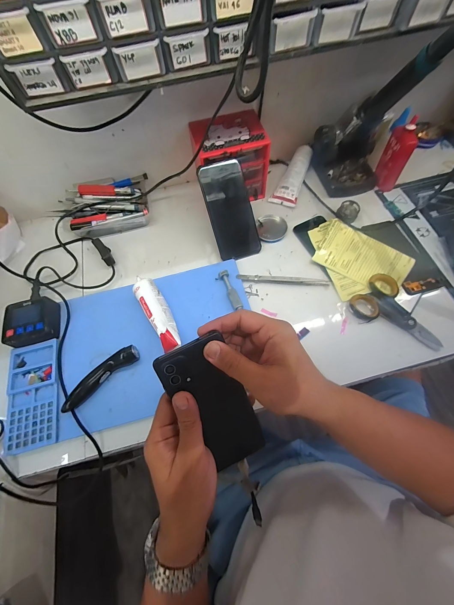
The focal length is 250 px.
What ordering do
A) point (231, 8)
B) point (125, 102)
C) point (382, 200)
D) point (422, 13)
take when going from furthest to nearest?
point (382, 200) > point (125, 102) > point (422, 13) > point (231, 8)

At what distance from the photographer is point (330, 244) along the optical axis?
44.8cm

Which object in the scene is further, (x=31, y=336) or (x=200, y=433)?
(x=31, y=336)

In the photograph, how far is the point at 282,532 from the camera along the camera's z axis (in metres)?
0.290

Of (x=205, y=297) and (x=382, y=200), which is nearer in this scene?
(x=205, y=297)

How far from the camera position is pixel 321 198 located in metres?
0.520

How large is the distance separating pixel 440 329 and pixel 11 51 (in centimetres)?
63.6

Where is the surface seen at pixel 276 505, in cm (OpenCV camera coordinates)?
(6.5, 26.9, 33.8)

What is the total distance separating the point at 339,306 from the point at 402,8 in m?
0.376

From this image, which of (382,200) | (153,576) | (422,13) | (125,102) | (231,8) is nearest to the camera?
(153,576)

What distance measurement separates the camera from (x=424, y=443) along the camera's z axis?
0.266 metres

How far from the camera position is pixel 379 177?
52.4 centimetres

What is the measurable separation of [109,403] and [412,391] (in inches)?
23.63

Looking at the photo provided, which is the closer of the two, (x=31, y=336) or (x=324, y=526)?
(x=324, y=526)

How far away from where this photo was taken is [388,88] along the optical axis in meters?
0.383

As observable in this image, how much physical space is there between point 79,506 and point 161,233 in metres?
0.570

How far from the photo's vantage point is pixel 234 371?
0.779ft

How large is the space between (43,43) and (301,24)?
10.86 inches

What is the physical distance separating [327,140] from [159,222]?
36.1 centimetres

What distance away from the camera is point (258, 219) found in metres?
0.499

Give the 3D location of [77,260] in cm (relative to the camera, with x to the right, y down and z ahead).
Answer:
(-28.3, -8.0, 48.4)

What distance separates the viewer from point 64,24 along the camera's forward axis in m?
0.250

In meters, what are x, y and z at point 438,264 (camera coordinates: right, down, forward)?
(0.371, -0.067, 0.447)
